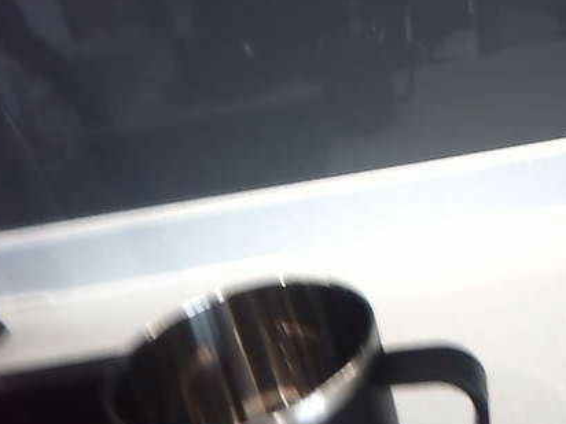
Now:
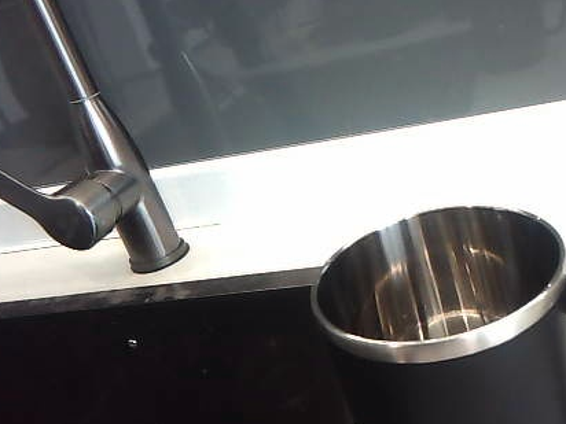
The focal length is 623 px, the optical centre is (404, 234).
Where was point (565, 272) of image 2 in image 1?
[376, 347]
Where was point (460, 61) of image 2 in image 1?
[306, 128]
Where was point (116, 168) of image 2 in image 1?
out of view
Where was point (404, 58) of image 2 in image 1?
[249, 124]
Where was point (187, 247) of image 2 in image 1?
[7, 331]
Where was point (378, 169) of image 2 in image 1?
[225, 236]
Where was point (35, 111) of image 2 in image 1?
out of view
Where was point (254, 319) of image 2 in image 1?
[78, 405]
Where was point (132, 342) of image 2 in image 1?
out of view
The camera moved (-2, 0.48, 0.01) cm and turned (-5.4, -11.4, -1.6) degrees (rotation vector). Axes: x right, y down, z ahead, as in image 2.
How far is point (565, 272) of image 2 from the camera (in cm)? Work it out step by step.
Same point in image 1: (376, 347)
Lens distortion: small
With the camera's turn undone = (376, 347) rotated by (5.4, 11.4, 1.6) degrees = (498, 289)
Shift in x = 498 - 565 = -67 px
Pixels from centre = 498 - 404 = 94 px
Depth = (focal length * move right - pixels from centre * move ahead) / shift = (623 * (-2) - 94 * 0.01) / (-67) = (-1246 - 0.94) / (-67) = -1246.94 / (-67) = 18.6 cm
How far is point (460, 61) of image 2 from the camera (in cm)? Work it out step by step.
Same point in image 1: (306, 128)
Lens distortion: small
With the camera's turn undone = (306, 128) rotated by (5.4, 11.4, 1.6) degrees = (434, 67)
Shift in x = 434 - 460 = -26 px
Pixels from centre = 434 - 404 = 30 px
Depth = (focal length * move right - pixels from centre * move ahead) / shift = (623 * (-2) - 30 * 0.01) / (-26) = (-1246 - 0.3) / (-26) = -1246.3 / (-26) = 47.9 cm
